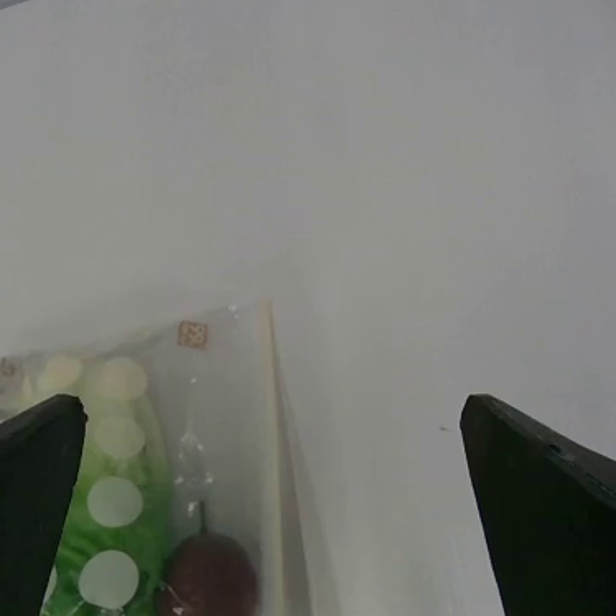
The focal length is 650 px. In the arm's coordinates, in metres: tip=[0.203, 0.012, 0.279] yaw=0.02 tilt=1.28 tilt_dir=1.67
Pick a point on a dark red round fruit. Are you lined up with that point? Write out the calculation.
Dark red round fruit: at (208, 597)
Spot straight below the gripper: (391, 521)
Gap right in the picture ~ -0.094 m
Gap up in the picture ~ -0.042 m
Picture right, in the arm's axes = (cos(yaw), sin(yaw)) = (cos(0.02), sin(0.02)) = (1.000, 0.020)
Picture up, in the arm's axes = (-sin(yaw), cos(yaw)) = (-0.020, 1.000)
Move = gap right * picture right + gap up * picture up = -0.094 * (1.000, 0.020) + (-0.042) * (-0.020, 1.000) = (-0.093, -0.044) m
New position = tip + move = (0.203, 0.012) + (-0.093, -0.044) = (0.110, -0.032) m
Length of the move = sqrt((-0.093)**2 + (-0.044)**2) = 0.103 m
Lined up (within 0.02 m)? 0.103 >= 0.02, so no
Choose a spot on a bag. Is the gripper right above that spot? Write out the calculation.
Bag: at (163, 610)
Spot straight below the gripper: (391, 521)
Gap right in the picture ~ -0.116 m
Gap up in the picture ~ -0.049 m
Picture right, in the arm's axes = (cos(yaw), sin(yaw)) = (cos(0.02), sin(0.02)) = (1.000, 0.020)
Picture up, in the arm's axes = (-sin(yaw), cos(yaw)) = (-0.020, 1.000)
Move = gap right * picture right + gap up * picture up = -0.116 * (1.000, 0.020) + (-0.049) * (-0.020, 1.000) = (-0.115, -0.051) m
New position = tip + move = (0.203, 0.012) + (-0.115, -0.051) = (0.088, -0.039) m
Length of the move = sqrt((-0.115)**2 + (-0.051)**2) = 0.126 m
Lined up (within 0.02 m)? 0.126 >= 0.02, so no
